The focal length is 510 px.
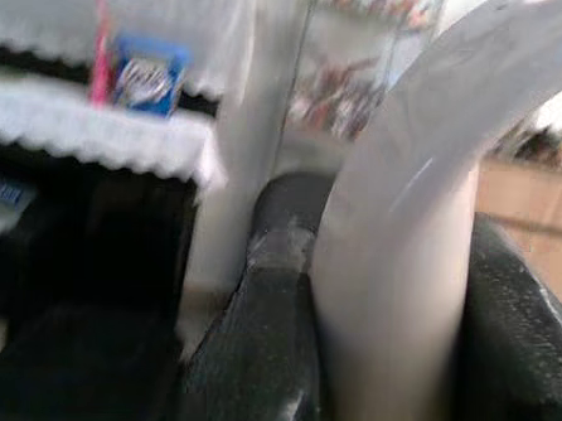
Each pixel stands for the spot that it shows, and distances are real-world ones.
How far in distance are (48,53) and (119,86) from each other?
0.28 m

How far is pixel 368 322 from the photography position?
0.205 ft

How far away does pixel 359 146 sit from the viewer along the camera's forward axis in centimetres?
6.6

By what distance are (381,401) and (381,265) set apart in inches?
0.78

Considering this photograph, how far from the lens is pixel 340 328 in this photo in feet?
0.21

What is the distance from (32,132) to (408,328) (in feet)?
3.88

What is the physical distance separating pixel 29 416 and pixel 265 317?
98.1cm

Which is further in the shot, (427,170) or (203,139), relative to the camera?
(203,139)

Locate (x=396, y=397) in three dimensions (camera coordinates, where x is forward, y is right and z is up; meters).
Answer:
(0.066, 0.015, -0.025)

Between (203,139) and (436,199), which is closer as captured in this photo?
(436,199)

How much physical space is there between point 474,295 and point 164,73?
117.4 centimetres

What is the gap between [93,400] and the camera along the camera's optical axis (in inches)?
36.94

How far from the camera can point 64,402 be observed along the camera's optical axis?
91.5 cm

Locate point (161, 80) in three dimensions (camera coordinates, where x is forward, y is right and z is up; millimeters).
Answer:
(1156, -270, 297)

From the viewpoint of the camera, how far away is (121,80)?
1.15 m

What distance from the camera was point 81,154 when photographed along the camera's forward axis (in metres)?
1.12

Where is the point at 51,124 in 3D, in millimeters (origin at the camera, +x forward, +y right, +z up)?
(1094, -495, 186)

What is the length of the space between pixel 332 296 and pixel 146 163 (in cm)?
112.4

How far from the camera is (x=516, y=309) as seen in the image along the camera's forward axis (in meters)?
0.06

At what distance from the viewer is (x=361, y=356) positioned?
0.212 feet
